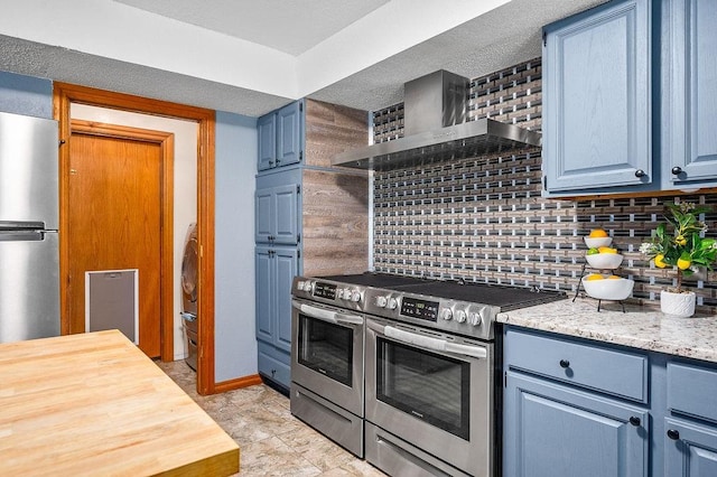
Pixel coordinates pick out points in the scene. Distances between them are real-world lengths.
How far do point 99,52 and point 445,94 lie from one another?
184cm

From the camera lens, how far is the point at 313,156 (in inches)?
122

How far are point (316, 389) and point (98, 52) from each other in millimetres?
2187

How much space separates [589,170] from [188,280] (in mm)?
3154

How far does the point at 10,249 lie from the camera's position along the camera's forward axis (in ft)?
7.32

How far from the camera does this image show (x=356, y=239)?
3.36 metres

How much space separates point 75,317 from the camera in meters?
3.79

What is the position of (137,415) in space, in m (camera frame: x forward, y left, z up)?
(0.86, 0.42, -0.34)

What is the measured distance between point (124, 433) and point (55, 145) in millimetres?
2154

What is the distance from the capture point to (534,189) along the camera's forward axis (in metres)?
2.38

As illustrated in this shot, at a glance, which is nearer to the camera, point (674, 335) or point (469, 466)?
point (674, 335)

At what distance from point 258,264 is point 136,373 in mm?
2384

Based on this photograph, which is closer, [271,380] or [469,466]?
[469,466]

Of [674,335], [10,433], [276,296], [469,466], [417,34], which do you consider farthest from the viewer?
[276,296]

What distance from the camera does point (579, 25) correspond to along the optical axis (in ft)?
6.07

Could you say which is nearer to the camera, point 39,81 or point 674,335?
point 674,335

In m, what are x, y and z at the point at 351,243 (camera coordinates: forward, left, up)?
(3.32, 0.05, -0.04)

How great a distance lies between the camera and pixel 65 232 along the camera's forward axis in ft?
9.09

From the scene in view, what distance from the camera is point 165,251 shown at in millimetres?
4090

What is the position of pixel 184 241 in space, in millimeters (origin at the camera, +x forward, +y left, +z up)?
(4156, 1607, -26)

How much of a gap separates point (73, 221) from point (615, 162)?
12.9 feet

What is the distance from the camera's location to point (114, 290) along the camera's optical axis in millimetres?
3945

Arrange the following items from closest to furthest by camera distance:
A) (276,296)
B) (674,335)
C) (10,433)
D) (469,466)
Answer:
(10,433) → (674,335) → (469,466) → (276,296)
